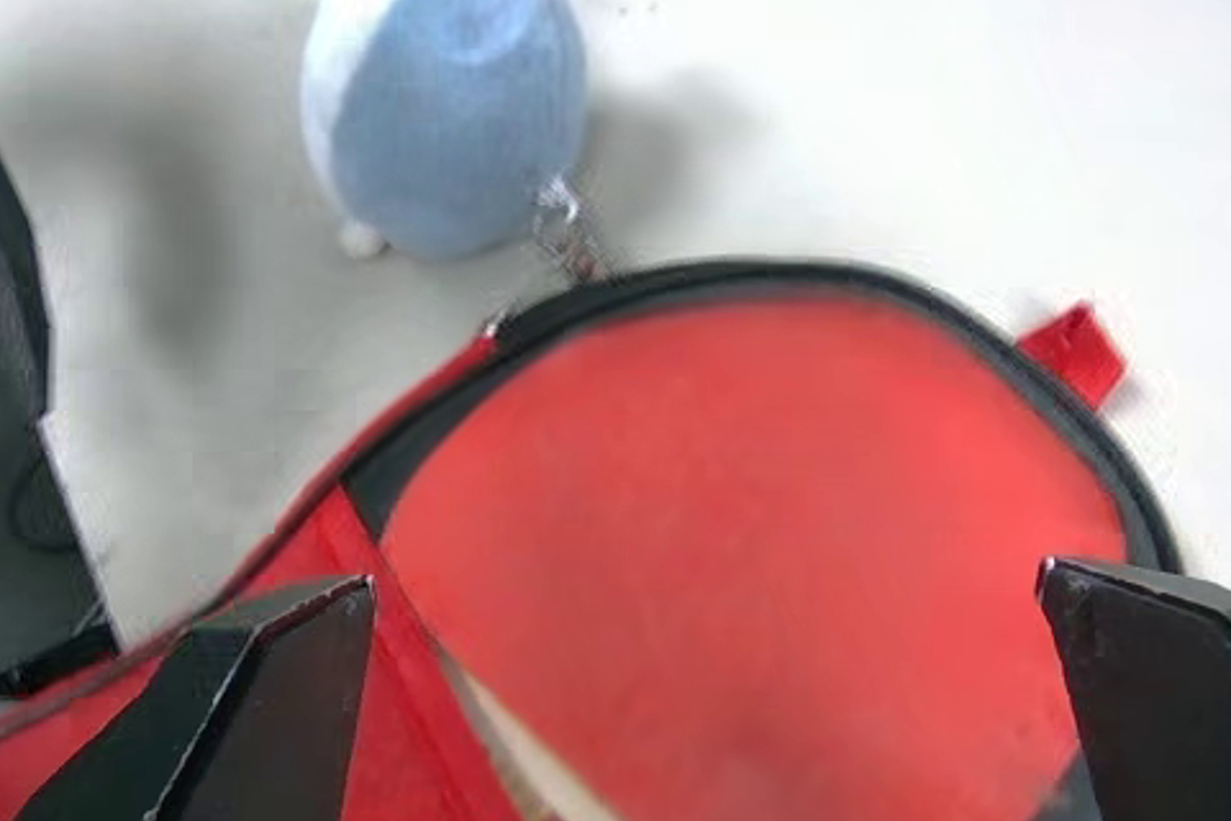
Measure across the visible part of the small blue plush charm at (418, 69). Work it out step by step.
Real span ≈ 7.1 cm
Endpoints: (303, 69), (586, 69)
Span in the image = 586 − 303 = 283 px
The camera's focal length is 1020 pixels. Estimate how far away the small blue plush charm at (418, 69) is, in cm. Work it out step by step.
Distance from the camera = focal length × real span ÷ span in the image = 1020 × 7.1 ÷ 283 = 25.6 cm
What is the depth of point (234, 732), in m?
0.069
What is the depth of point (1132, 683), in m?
0.087
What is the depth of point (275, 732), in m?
0.076
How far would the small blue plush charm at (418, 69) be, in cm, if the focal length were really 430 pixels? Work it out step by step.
Distance from the camera = focal length × real span ÷ span in the image = 430 × 7.1 ÷ 283 = 10.8 cm
